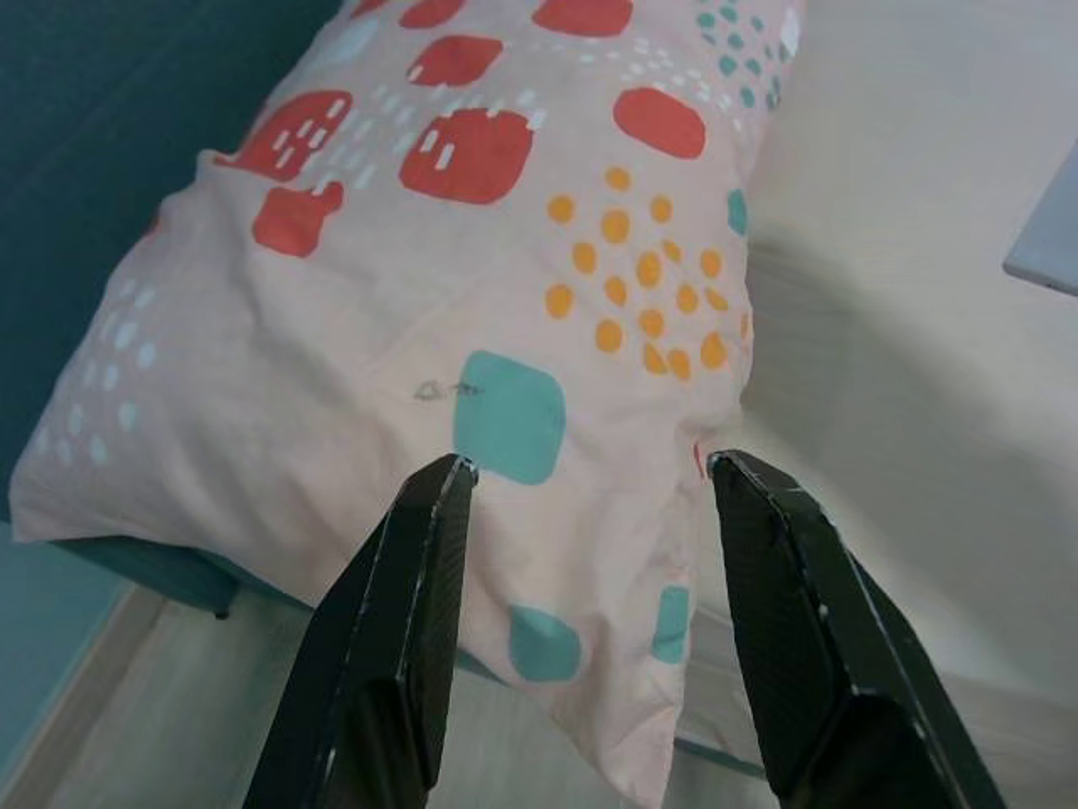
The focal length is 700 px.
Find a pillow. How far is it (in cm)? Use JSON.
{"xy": [507, 319], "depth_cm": 29.8}
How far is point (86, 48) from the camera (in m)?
0.428
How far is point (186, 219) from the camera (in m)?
0.360
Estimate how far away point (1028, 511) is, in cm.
33.5
